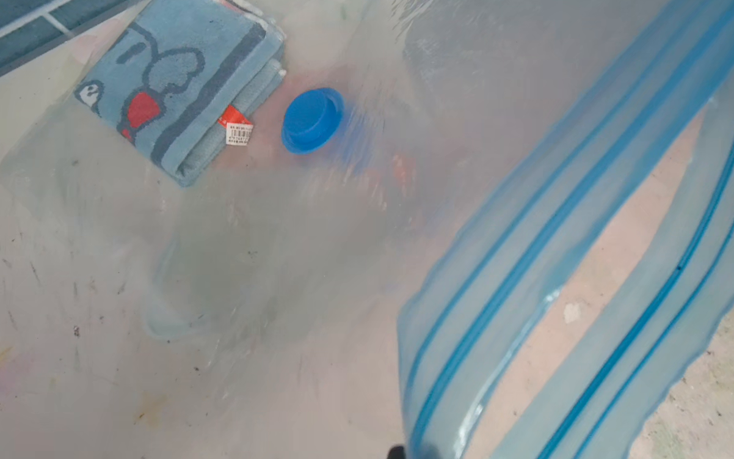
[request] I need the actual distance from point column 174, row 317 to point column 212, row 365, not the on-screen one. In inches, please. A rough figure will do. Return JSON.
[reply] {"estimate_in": 2}
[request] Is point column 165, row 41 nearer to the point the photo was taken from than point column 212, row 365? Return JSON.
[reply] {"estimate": false}
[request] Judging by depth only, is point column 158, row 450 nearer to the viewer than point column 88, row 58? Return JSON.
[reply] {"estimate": true}
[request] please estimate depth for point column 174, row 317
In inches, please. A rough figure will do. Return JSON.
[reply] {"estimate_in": 12}
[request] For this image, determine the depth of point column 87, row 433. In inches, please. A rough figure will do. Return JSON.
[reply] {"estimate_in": 12}
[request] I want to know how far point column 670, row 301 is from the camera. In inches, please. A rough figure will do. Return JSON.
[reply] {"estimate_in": 9}
